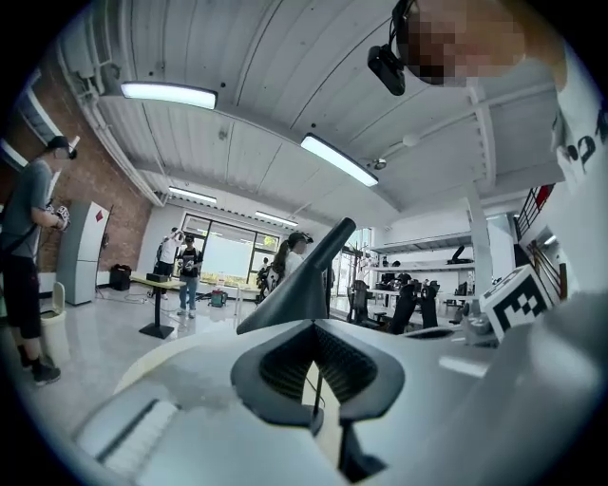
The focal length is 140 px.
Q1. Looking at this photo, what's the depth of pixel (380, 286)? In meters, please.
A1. 2.458 m.

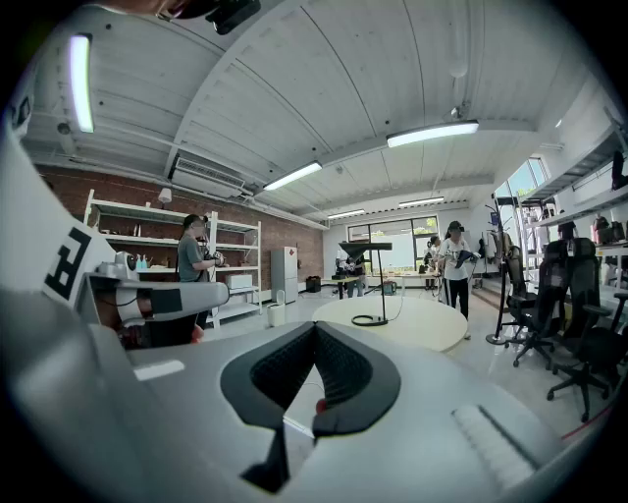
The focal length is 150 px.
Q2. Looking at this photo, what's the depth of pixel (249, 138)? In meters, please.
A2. 1.604 m.

